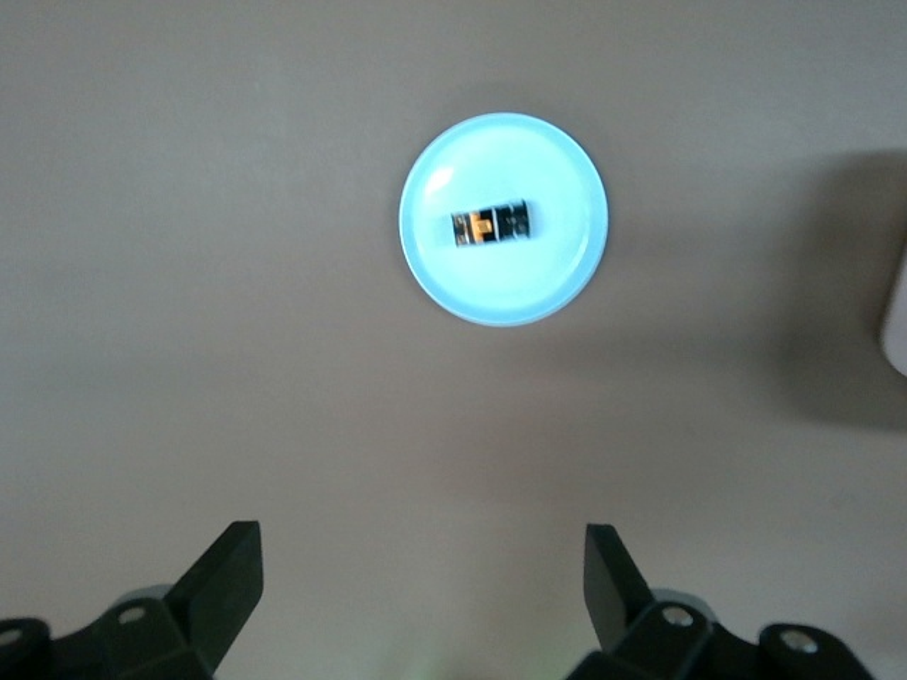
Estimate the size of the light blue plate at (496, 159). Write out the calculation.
Actual size ≈ 18.6 cm
Opposite edges: (503, 114), (503, 325)
Apparent size = 325 - 114 = 211 px
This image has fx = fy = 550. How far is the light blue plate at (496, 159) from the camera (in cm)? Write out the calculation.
Depth = focal length × actual size / apparent size = 550 × 18.6 / 211 = 48.5 cm
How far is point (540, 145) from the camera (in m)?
0.479
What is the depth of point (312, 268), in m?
0.532
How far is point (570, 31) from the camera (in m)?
0.463
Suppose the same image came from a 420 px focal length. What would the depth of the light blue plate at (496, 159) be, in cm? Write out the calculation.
Depth = focal length × actual size / apparent size = 420 × 18.6 / 211 = 37.0 cm
